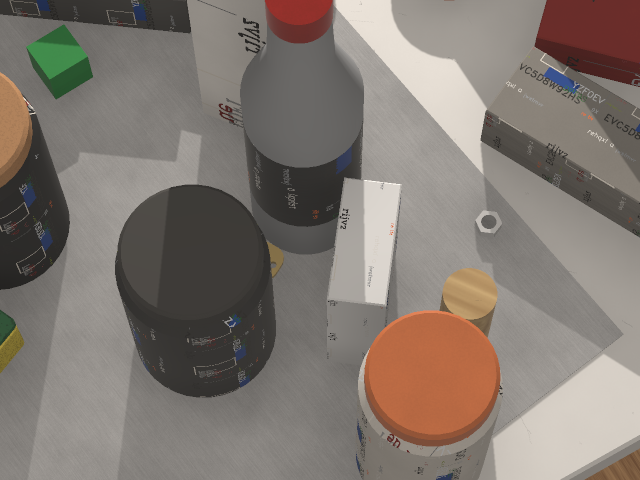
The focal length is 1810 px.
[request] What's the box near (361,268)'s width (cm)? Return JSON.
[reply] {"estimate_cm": 3.0}
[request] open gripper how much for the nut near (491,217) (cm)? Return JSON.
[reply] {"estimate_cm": 1.4}
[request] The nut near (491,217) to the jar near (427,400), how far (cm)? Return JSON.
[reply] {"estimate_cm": 20.2}
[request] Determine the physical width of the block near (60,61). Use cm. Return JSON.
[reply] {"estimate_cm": 2.8}
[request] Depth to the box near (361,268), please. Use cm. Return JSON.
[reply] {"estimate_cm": 88.4}
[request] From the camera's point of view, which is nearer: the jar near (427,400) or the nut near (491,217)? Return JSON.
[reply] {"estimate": "jar"}
